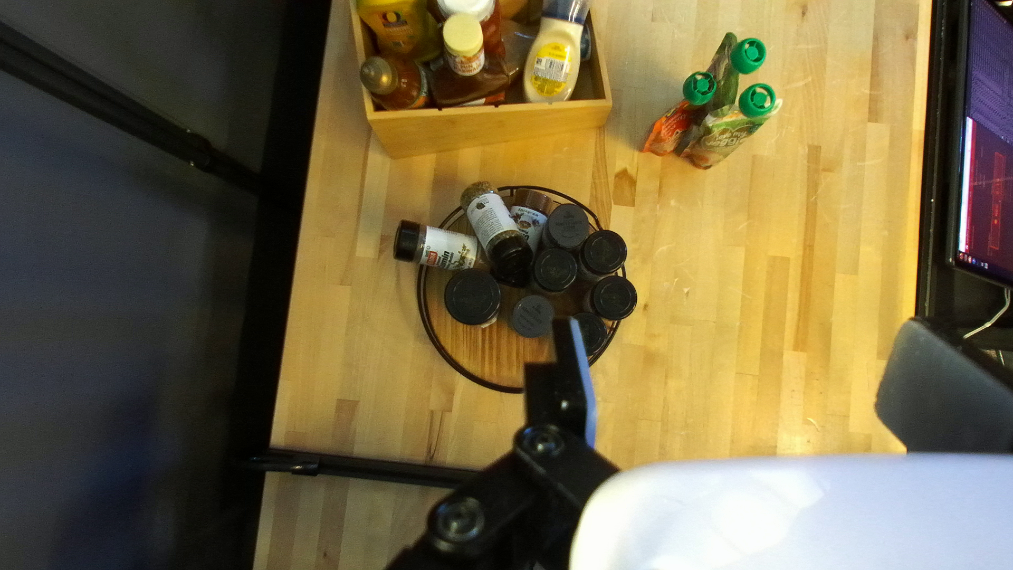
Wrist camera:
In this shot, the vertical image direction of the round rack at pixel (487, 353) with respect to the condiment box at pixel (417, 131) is down.
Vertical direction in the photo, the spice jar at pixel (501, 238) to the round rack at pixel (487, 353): down.
